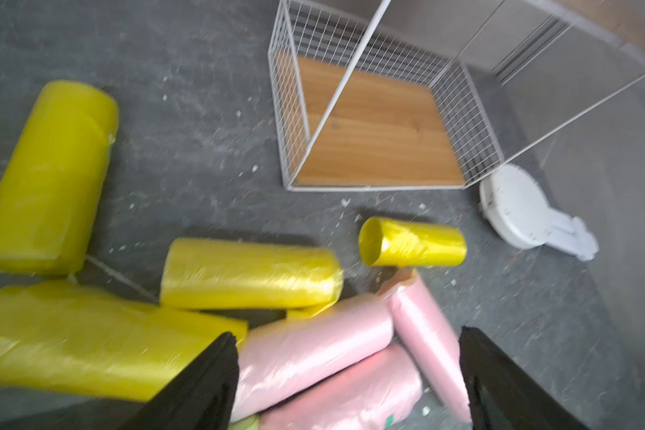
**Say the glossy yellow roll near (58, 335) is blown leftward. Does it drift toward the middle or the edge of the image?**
the edge

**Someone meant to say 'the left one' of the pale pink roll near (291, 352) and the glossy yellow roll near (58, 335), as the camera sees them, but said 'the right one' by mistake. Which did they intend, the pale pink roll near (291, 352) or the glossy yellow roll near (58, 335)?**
the glossy yellow roll

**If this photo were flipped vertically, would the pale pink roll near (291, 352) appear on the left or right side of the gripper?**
left

